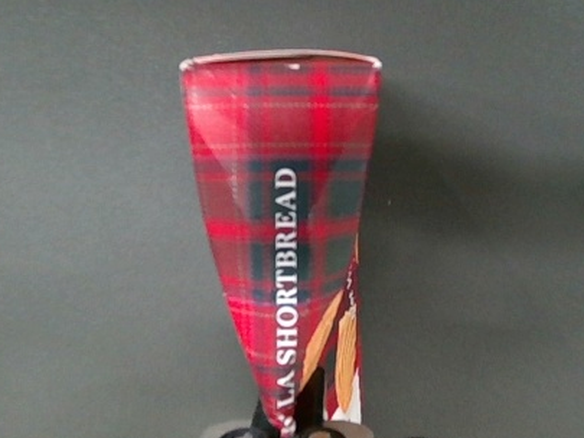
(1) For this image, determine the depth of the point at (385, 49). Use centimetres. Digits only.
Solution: 22.5
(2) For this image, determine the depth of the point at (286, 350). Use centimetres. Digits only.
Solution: 12.5
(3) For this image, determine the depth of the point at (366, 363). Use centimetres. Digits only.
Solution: 25.1
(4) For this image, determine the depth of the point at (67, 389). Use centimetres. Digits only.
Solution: 26.2
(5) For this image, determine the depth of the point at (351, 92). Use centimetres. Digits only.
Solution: 11.5
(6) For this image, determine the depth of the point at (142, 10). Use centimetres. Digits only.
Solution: 22.8
